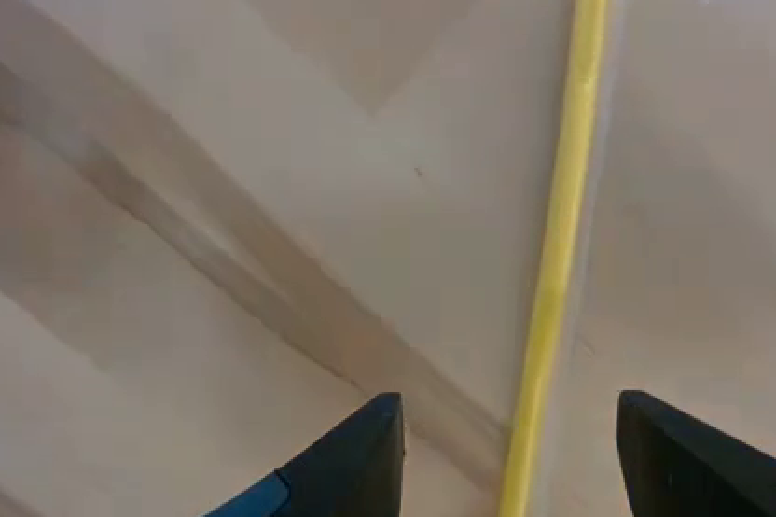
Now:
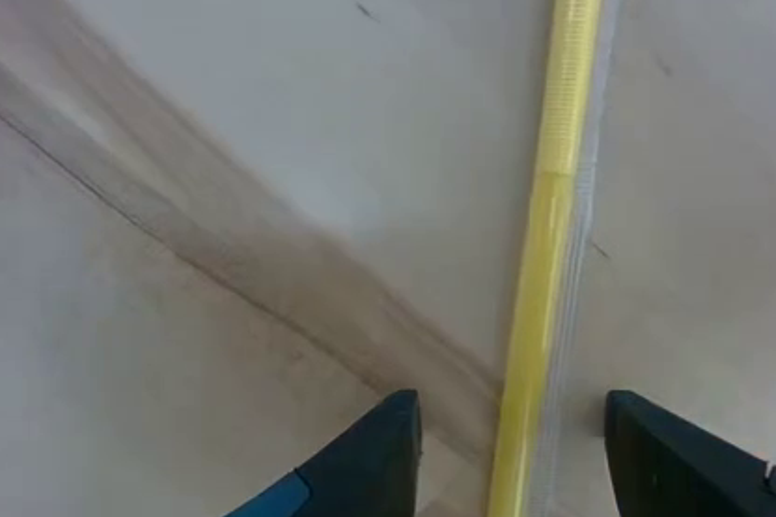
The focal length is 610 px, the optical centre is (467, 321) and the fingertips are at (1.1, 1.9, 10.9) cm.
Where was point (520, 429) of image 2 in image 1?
[524, 453]
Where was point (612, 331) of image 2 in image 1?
[594, 401]
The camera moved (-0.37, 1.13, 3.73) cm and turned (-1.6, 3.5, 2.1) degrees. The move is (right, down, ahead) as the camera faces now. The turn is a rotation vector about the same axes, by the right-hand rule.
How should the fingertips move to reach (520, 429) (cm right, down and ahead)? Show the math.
Same point in image 1: (524, 453)
Lens distortion: small
Corrected for the turn = (524, 453) rotated by (1.6, -3.5, -2.1) degrees = (491, 433)
Disparity in x = 491 - 520 = -29 px
Pixels from centre = 491 - 467 = 24 px
Depth = (focal length * move right - pixels from centre * move ahead) / disparity = (610 * (-0.37) - 24 * 3.73) / (-29) = (-225.7 - 89.52) / (-29) = -315.22 / (-29) = 10.9 cm
Right of the camera = (x - centre x) * depth / focal length = (520 - 467) * 10.9 / 610 = 0.9 cm
Down from the camera = (y - centre y) * depth / focal length = (429 - 321) * 10.9 / 610 = 1.9 cm
Offset = (right, down, depth) - fingertips = (0.9, 1.9, 10.9) - (1.1, 1.9, 10.9) = (-0.2, 0.0, 0.0) cm
Is that point where the fingertips would close? yes
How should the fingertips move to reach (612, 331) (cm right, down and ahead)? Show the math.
Same point in image 1: (594, 401)
Lens distortion: small
Corrected for the turn = (594, 401) rotated by (1.6, -3.5, -2.1) degrees = (558, 379)
Disparity in x = 558 - 612 = -54 px
Pixels from centre = 558 - 467 = 91 px
Depth = (focal length * move right - pixels from centre * move ahead) / disparity = (610 * (-0.37) - 91 * 3.73) / (-54) = (-225.7 - 339.43) / (-54) = -565.13 / (-54) = 10.5 cm
Right of the camera = (x - centre x) * depth / focal length = (612 - 467) * 10.5 / 610 = 2.5 cm
Down from the camera = (y - centre y) * depth / focal length = (331 - 321) * 10.5 / 610 = 0.2 cm
Offset = (right, down, depth) - fingertips = (2.5, 0.2, 10.5) - (1.1, 1.9, 10.9) = (1.4, -1.7, -0.4) cm
Is that point where the fingertips would close? maybe
